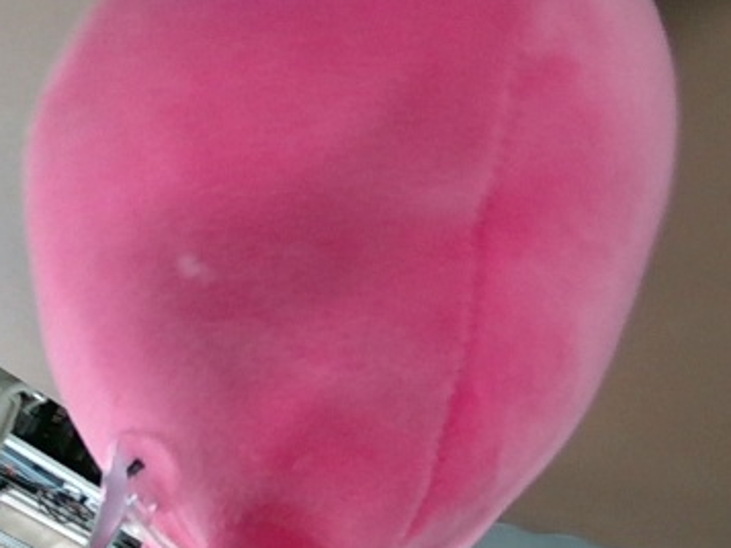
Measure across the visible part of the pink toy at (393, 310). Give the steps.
True span ≈ 12.5 cm
Endpoints: (30, 189), (599, 379)
Span in pixels = √((599 − 30)² + (379 − 189)²) = 600 px
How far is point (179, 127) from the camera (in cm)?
15.0
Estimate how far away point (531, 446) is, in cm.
15.3
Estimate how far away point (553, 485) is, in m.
0.84
